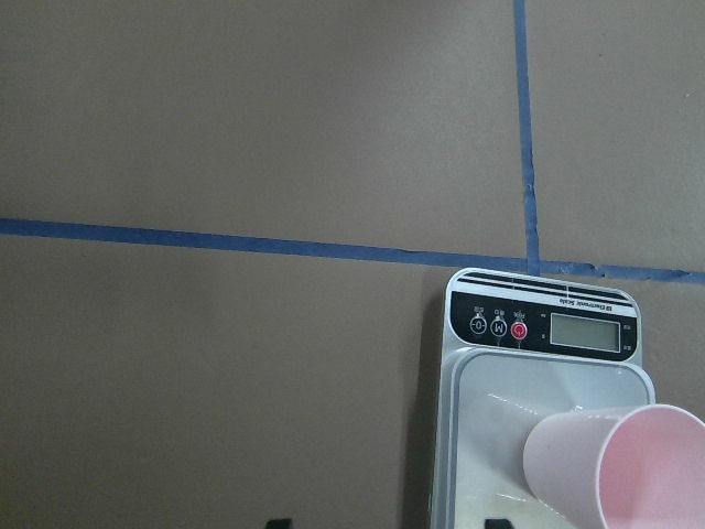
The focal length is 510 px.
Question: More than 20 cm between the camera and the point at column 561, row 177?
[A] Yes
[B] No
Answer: A

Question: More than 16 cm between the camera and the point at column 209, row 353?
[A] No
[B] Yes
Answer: B

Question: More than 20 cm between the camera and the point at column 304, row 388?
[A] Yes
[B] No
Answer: A

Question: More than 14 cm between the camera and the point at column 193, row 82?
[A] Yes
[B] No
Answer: A

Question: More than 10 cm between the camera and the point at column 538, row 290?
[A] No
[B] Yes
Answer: B

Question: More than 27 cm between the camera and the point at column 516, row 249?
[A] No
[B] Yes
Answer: B

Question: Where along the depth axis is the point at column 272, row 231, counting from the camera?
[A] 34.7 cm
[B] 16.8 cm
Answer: A

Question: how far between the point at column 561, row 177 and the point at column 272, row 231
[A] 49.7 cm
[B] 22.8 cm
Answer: B

